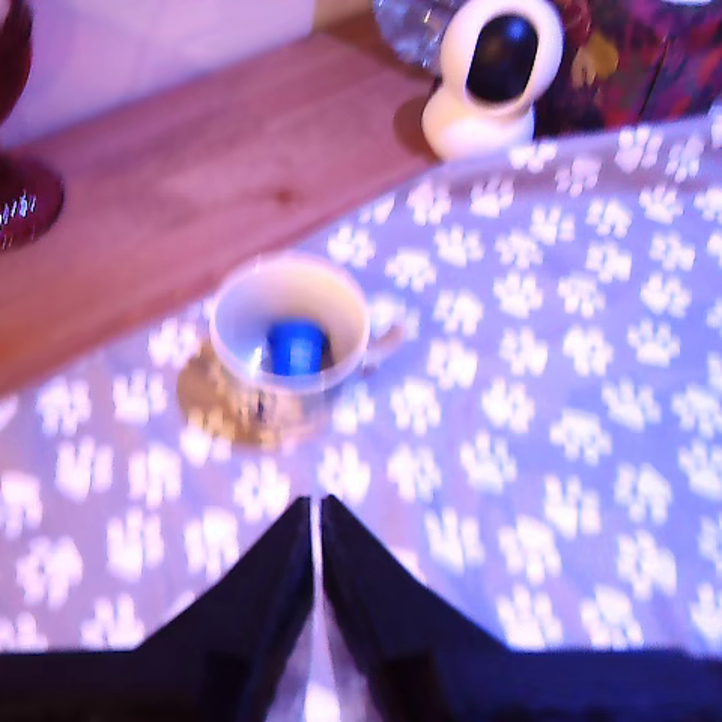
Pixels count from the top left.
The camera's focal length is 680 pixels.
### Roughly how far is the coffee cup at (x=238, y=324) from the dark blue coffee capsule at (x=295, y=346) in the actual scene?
about 33 mm

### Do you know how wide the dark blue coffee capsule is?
about 32 mm

